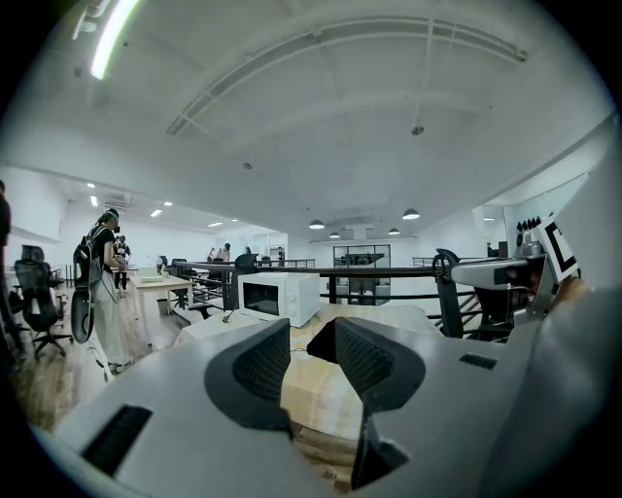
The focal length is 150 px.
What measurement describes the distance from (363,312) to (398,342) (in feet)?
3.032

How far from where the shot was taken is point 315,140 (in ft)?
8.490

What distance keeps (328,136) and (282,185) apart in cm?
203.0

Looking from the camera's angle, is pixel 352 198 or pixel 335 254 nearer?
pixel 352 198

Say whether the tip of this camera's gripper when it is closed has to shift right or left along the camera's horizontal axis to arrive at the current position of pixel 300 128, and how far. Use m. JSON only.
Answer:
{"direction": "left", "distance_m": 0.219}

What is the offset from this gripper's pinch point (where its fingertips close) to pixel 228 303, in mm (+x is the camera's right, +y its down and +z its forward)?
(-805, 486, 1139)

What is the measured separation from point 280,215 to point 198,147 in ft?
10.034

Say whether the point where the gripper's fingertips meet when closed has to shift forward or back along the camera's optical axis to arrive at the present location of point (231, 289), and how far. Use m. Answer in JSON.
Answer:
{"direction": "forward", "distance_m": 1.161}

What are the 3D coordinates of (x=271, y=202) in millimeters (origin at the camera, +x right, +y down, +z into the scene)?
(-1230, -1372, 4279)

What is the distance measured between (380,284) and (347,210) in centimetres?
399.2

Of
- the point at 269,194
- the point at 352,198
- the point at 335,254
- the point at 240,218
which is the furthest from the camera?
the point at 335,254

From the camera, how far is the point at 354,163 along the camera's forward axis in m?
3.203

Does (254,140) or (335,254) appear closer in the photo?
(254,140)

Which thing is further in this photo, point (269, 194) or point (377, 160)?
point (269, 194)

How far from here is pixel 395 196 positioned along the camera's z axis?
14.231 ft

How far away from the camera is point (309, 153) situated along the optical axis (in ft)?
9.607

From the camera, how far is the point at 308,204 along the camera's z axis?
524.7 cm

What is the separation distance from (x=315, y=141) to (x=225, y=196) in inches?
90.53

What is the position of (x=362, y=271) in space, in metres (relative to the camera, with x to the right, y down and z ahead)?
(0.398, 0.192, 1.128)

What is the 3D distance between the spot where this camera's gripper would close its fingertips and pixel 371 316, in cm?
84.0

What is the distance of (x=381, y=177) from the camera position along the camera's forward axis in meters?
3.566

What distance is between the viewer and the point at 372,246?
717.0cm

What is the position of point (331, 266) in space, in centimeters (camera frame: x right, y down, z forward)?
(102.4, 94.4, 750.5)

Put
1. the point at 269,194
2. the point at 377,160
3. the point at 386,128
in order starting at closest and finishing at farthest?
the point at 386,128 → the point at 377,160 → the point at 269,194

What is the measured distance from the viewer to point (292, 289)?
0.684 m

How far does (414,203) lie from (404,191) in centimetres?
103.5

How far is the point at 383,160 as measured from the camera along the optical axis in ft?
9.750
